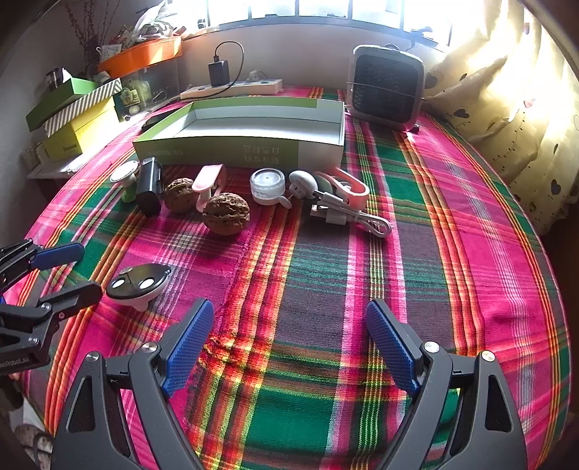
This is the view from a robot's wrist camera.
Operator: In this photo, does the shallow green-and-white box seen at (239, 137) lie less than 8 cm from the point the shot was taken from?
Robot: no
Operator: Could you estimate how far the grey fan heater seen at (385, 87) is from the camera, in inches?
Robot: The camera is 9.6 in from the grey fan heater seen at (385, 87).
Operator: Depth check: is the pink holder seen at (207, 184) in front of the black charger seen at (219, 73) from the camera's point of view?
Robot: yes
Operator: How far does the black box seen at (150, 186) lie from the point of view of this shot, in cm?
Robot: 15.7 cm or so.
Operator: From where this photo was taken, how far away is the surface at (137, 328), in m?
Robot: It's about 0.109 m away.
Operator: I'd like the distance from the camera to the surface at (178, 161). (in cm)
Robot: 22.0 cm from the camera.
